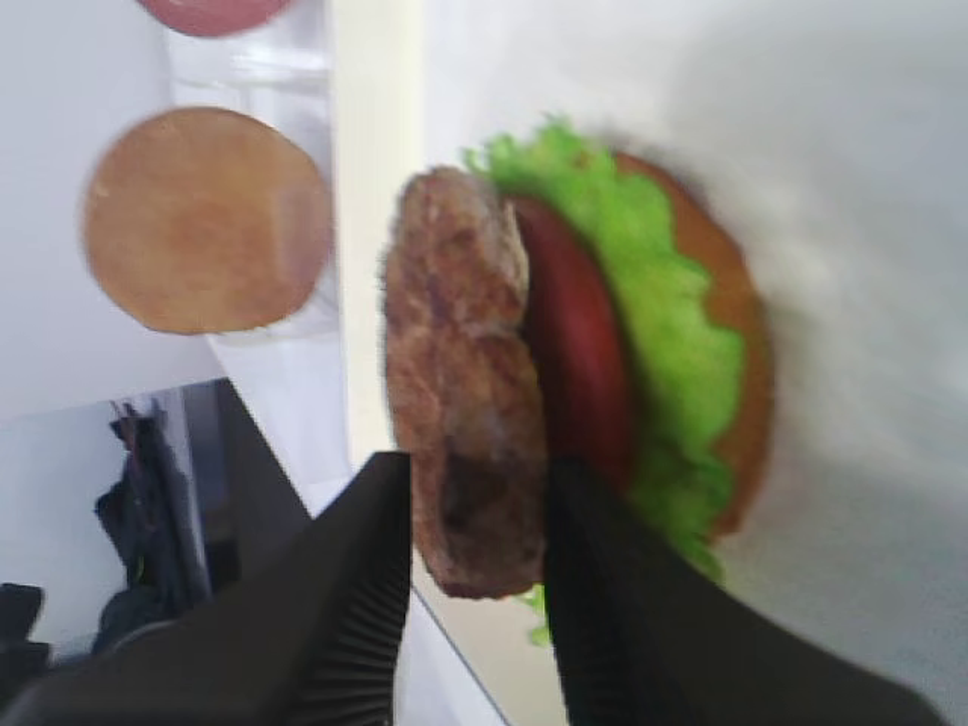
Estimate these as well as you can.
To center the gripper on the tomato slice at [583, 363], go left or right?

Right, no doubt.

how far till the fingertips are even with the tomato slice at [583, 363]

Around 12 mm forward.

